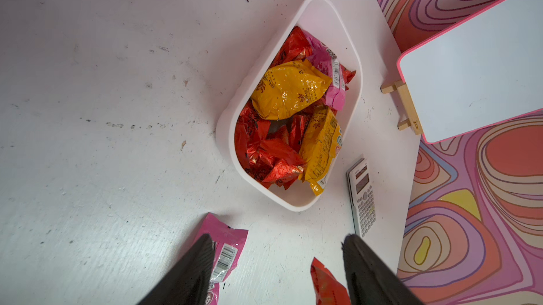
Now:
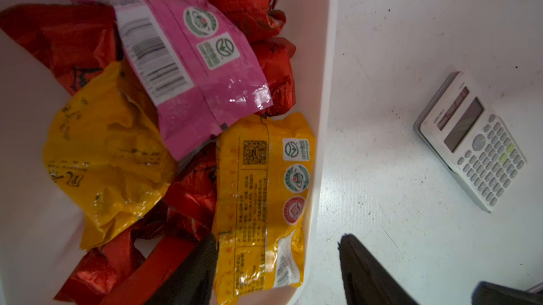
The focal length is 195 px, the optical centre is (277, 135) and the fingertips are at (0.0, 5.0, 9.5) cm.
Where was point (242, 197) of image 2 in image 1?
[326, 134]
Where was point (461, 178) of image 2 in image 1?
[355, 212]
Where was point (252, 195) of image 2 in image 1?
[328, 136]
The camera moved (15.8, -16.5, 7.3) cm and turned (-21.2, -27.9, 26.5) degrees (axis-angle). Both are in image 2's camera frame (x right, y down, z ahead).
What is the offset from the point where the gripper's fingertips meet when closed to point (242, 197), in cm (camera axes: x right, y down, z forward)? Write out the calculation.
Same point in image 1: (326, 134)
Lens distortion: small
With the camera's turn undone = (326, 134) rotated by (21.2, 27.9, -26.5) degrees = (434, -15)
Parallax in y = -15 - 197 = -212 px
Pixels from centre = -15 - 135 = -150 px
Depth = (focal length * move down - pixels from centre * move ahead) / parallax = (195 * (-16.5) - (-150) * 7.3) / (-212) = (-3217.5 - (-1095)) / (-212) = -2122.5 / (-212) = 10.0 cm
Right of the camera ≈ -1.8 cm
Down from the camera ≈ 3.0 cm
Offset = (right, down, depth) - fingertips = (-1.8, 3.0, 10.0) - (0.0, 5.0, 9.5) = (-1.8, -2.0, 0.5) cm
Would the fingertips close on that exact spot? maybe
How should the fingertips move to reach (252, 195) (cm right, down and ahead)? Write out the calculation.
Same point in image 1: (328, 136)
Lens distortion: small
With the camera's turn undone = (328, 136) rotated by (21.2, 27.9, -26.5) degrees = (438, -14)
Parallax in y = -14 - 195 = -209 px
Pixels from centre = -14 - 135 = -149 px
Depth = (focal length * move down - pixels from centre * move ahead) / parallax = (195 * (-16.5) - (-149) * 7.3) / (-209) = (-3217.5 - (-1087.7)) / (-209) = -2129.8 / (-209) = 10.2 cm
Right of the camera = (x - centre x) * depth / focal length = (252 - 277) * 10.2 / 195 = -1.3 cm
Down from the camera = (y - centre y) * depth / focal length = (195 - 135) * 10.2 / 195 = 3.1 cm
Offset = (right, down, depth) - fingertips = (-1.3, 3.1, 10.2) - (0.0, 5.0, 9.5) = (-1.3, -1.9, 0.7) cm
Would the fingertips close on that exact spot? no
